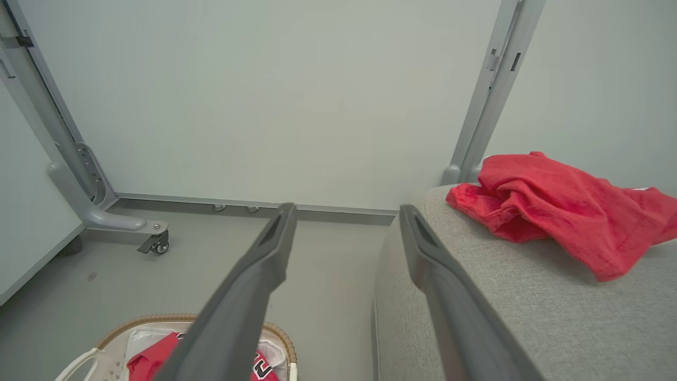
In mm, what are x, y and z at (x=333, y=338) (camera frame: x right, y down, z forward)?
(-9, 298, 515)

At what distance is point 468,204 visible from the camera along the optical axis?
308mm

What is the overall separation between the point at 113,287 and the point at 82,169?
0.34 meters

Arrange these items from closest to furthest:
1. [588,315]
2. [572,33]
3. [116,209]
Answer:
[588,315]
[572,33]
[116,209]

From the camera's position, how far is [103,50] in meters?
0.52

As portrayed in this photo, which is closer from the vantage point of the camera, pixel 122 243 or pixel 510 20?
pixel 510 20

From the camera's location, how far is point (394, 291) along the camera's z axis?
332 mm

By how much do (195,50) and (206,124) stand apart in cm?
16.1

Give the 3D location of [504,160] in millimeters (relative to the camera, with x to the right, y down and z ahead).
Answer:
(211, -37, 325)

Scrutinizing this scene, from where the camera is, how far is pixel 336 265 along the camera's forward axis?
2.182ft

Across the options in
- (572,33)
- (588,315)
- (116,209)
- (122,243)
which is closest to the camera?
(588,315)

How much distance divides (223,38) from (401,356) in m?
0.61

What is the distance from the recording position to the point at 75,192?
58.4cm

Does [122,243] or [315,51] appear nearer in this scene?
[315,51]

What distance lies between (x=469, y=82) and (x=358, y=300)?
1.744 feet

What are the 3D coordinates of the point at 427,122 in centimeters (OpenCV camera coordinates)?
(20.3, -15.4, 58.9)

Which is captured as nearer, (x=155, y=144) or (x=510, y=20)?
(x=510, y=20)

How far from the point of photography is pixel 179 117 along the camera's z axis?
1.985 ft

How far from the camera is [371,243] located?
73.1 centimetres

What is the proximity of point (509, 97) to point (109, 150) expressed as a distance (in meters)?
0.98

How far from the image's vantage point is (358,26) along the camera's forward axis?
490 millimetres

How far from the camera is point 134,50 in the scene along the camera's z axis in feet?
1.71

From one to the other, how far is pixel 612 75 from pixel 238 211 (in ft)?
3.25
